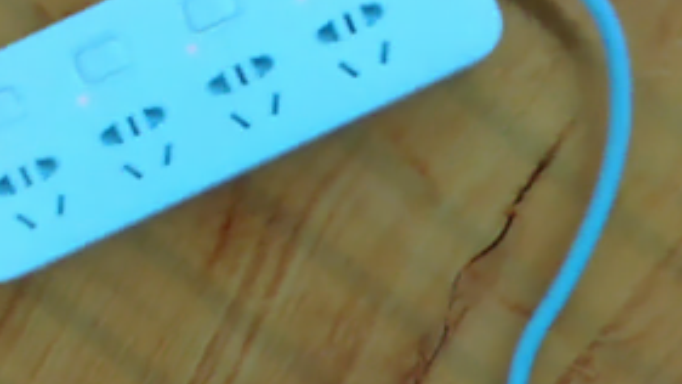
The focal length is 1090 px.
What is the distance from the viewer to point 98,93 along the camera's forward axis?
1.274ft

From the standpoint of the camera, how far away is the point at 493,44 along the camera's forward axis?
391 mm

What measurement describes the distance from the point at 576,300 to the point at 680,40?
0.10 meters

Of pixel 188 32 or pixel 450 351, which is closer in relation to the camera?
pixel 188 32

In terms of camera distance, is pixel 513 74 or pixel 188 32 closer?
pixel 188 32

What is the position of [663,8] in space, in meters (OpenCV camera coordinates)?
(0.120, -0.068, 0.420)

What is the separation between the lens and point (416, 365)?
422 mm

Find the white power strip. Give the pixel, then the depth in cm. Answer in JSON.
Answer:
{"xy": [202, 81], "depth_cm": 38.9}

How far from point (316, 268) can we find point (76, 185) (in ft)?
0.32

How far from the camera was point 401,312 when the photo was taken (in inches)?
16.58

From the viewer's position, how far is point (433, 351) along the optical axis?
1.383 ft

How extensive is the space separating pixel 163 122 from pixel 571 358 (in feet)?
0.59

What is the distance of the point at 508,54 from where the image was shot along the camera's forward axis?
420 millimetres

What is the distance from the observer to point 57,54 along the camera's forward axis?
388 millimetres

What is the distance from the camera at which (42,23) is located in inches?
16.41

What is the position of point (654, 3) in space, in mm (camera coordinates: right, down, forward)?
(117, -70, 420)

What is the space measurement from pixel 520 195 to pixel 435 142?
0.126 feet
